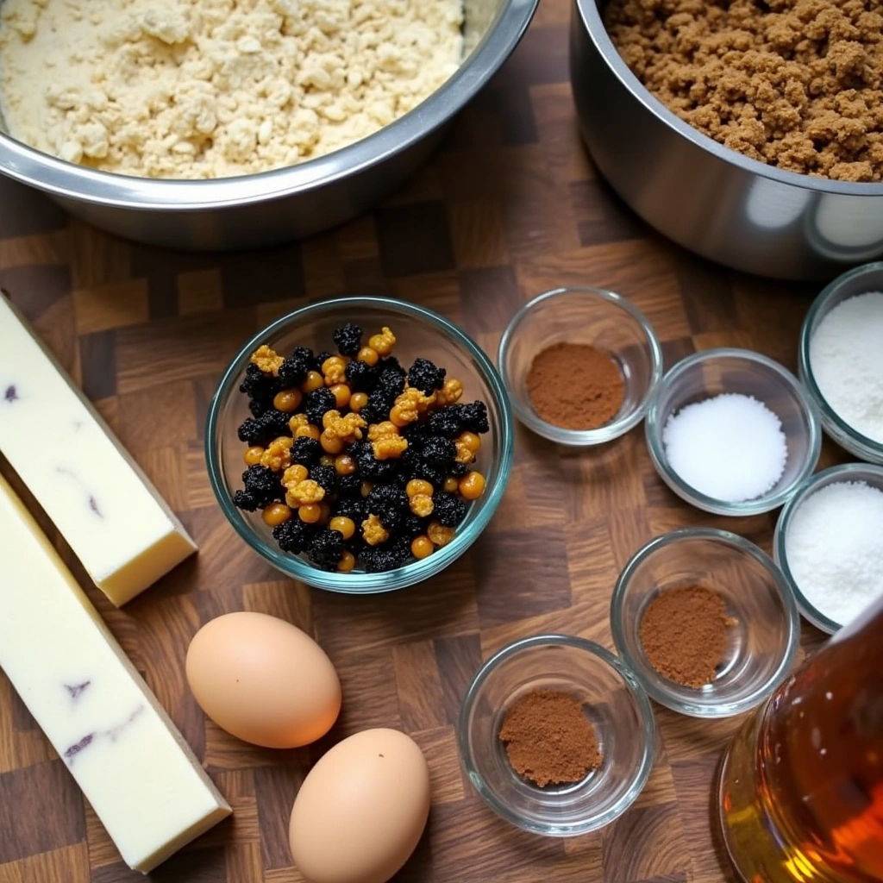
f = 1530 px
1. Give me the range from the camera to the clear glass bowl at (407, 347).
Approx. 58.0 centimeters.
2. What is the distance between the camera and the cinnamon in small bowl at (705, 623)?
Approx. 56.4 centimeters.
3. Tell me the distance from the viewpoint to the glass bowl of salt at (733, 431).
Approx. 58.1 centimeters.
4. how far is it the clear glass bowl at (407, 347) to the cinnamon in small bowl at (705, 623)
Approx. 15.1 centimeters.
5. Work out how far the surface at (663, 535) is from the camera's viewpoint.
Approx. 56.7 centimeters.
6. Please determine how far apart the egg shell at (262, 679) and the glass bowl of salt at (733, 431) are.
Approx. 20.0 centimeters.
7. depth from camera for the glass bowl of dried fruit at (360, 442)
Approx. 53.1 centimeters.
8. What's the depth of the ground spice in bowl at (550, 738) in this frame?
Approx. 55.1 centimeters.
